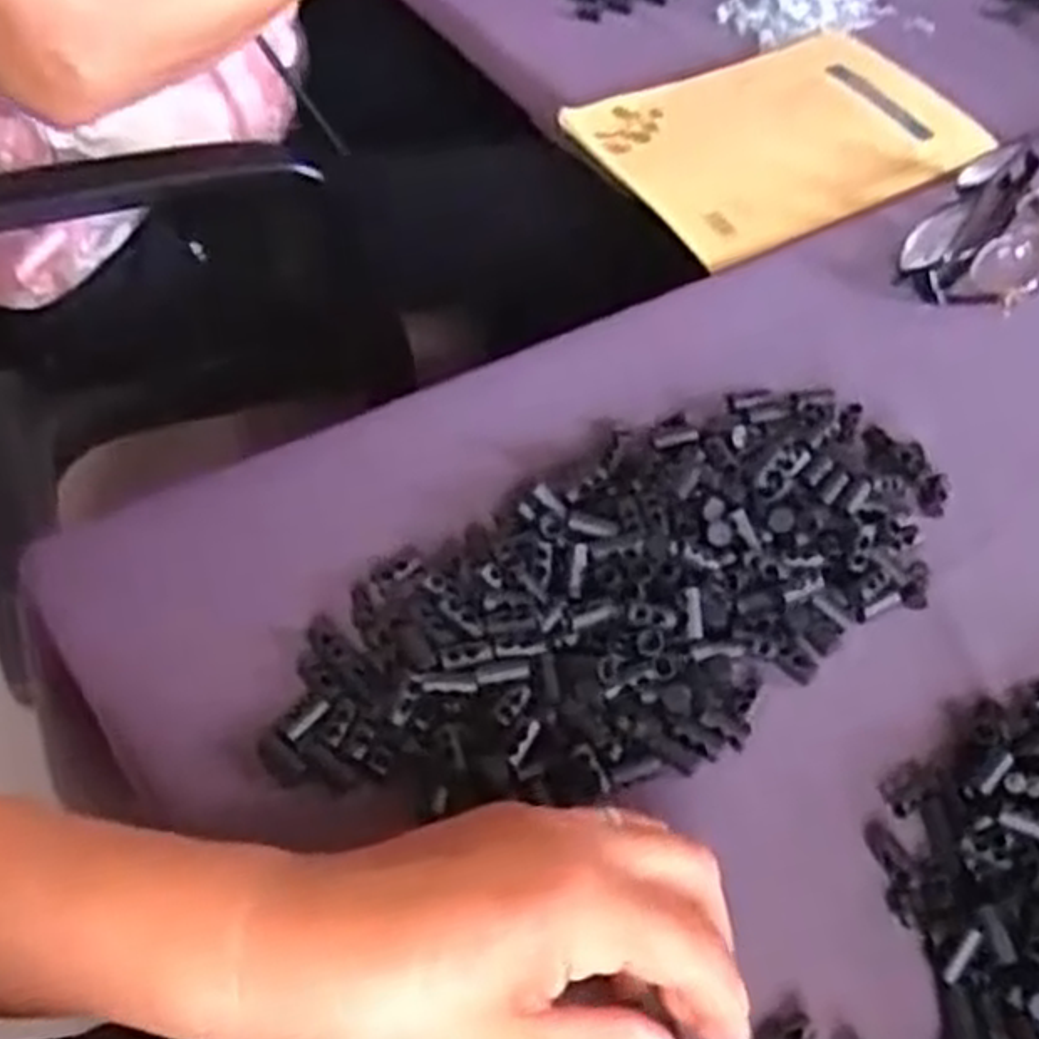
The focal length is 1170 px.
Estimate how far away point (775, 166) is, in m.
0.633
